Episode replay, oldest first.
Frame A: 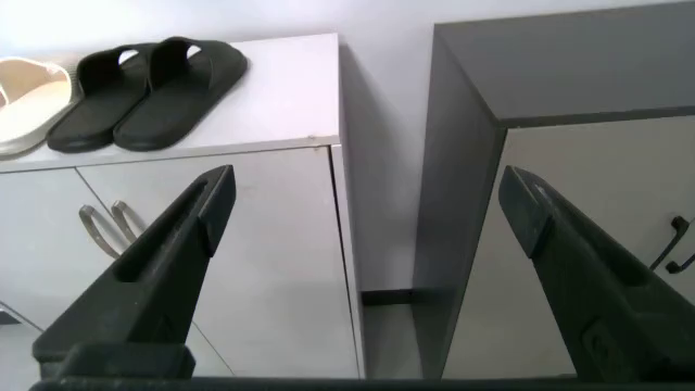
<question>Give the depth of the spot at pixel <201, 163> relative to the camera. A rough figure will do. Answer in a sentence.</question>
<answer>From the viewpoint of this photo, the spot at pixel <201, 163> is 389 millimetres away.</answer>
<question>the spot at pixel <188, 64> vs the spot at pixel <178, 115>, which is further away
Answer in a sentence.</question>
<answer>Between the spot at pixel <188, 64> and the spot at pixel <178, 115>, the more distant from the lens is the spot at pixel <188, 64>.</answer>
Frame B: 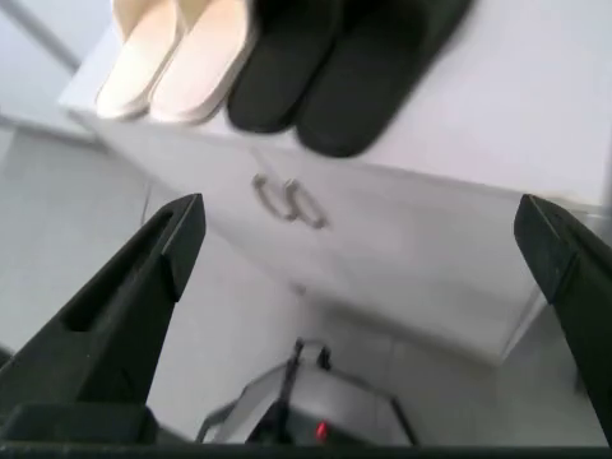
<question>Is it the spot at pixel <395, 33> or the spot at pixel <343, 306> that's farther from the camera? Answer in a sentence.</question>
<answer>Comparing the spot at pixel <343, 306> and the spot at pixel <395, 33>, the more distant object is the spot at pixel <343, 306>.</answer>
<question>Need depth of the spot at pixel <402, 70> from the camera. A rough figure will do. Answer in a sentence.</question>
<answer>The distance from the camera to the spot at pixel <402, 70> is 354 millimetres.</answer>
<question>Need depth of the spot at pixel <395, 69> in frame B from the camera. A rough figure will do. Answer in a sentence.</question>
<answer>The distance between the lens and the spot at pixel <395, 69> in frame B is 356 millimetres.</answer>
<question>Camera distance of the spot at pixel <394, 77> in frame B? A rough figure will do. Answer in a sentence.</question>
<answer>The spot at pixel <394, 77> in frame B appears at a camera distance of 355 millimetres.</answer>
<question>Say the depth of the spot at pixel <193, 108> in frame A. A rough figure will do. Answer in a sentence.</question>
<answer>From where the picture was taken, the spot at pixel <193, 108> in frame A is about 408 millimetres away.</answer>
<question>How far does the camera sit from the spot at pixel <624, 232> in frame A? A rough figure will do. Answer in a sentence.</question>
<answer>The distance between the lens and the spot at pixel <624, 232> in frame A is 508 millimetres.</answer>
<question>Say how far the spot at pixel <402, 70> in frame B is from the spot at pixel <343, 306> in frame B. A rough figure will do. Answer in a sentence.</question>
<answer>The actual distance between the spot at pixel <402, 70> in frame B and the spot at pixel <343, 306> in frame B is close to 633 millimetres.</answer>
